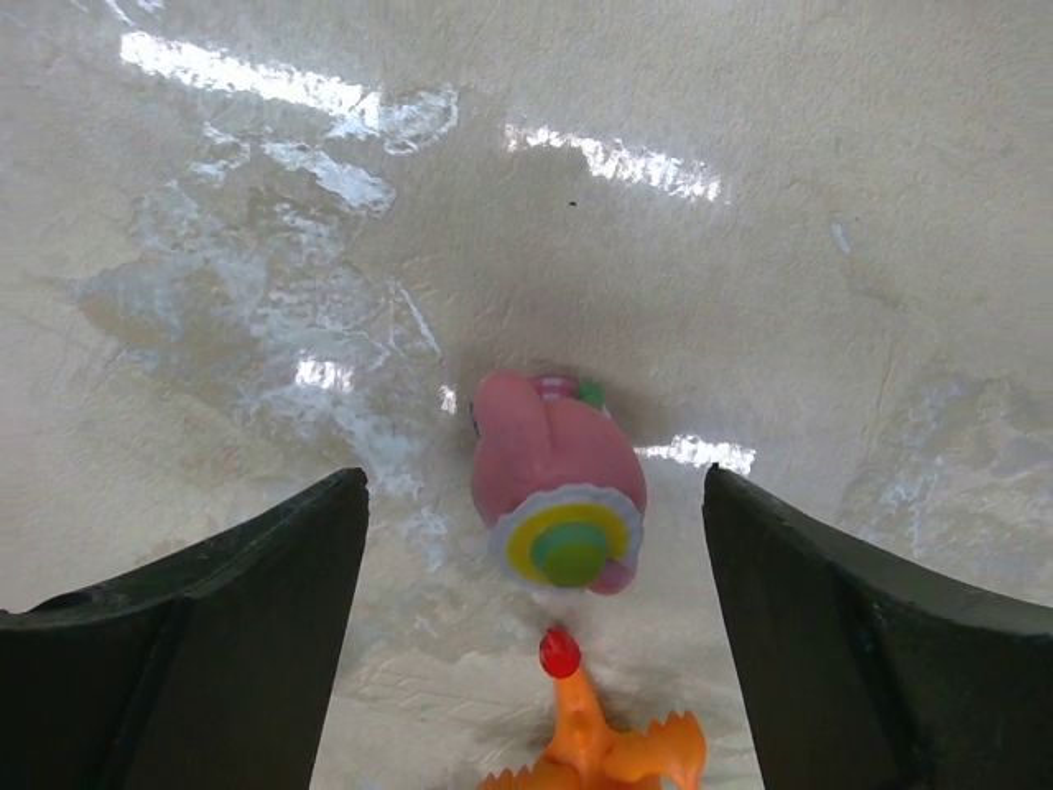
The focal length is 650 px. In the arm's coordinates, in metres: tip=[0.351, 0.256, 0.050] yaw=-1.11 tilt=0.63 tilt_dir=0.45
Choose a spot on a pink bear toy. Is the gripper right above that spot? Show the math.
Pink bear toy: at (556, 473)
Where the gripper would land: (533, 482)
Gap right in the picture ≈ 0.005 m
Gap up in the picture ≈ 0.009 m
Picture right, in the arm's axes = (cos(yaw), sin(yaw)) = (cos(-1.11), sin(-1.11)) = (0.445, -0.896)
Picture up, in the arm's axes = (-sin(yaw), cos(yaw)) = (0.896, 0.445)
Move = gap right × picture right + gap up × picture up = 0.005 × (0.445, -0.896) + 0.009 × (0.896, 0.445) = (0.010, 0.000) m
Target = tip + move = (0.351, 0.256) + (0.010, 0.000) = (0.361, 0.256) m
Length of the move = √(0.010² + 0.000²) = 0.010 m
Lined up (within 0.02 m)? 0.010 < 0.02, so yes
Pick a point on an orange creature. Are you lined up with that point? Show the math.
Orange creature: at (586, 756)
Where the gripper would land: (533, 482)
Gap right in the picture ≈ 0.015 m
Gap up in the picture ≈ -0.099 m
Picture right, in the arm's axes = (cos(yaw), sin(yaw)) = (cos(-1.11), sin(-1.11)) = (0.445, -0.896)
Picture up, in the arm's axes = (-sin(yaw), cos(yaw)) = (0.896, 0.445)
Move = gap right × picture right + gap up × picture up = 0.015 × (0.445, -0.896) + (-0.099) × (0.896, 0.445) = (-0.082, -0.057) m
Target = tip + move = (0.351, 0.256) + (-0.082, -0.057) = (0.269, 0.199) m
Length of the move = √((-0.082)² + (-0.057)²) = 0.100 m
Lined up (within 0.02 m)? 0.100 ≥ 0.02, so no
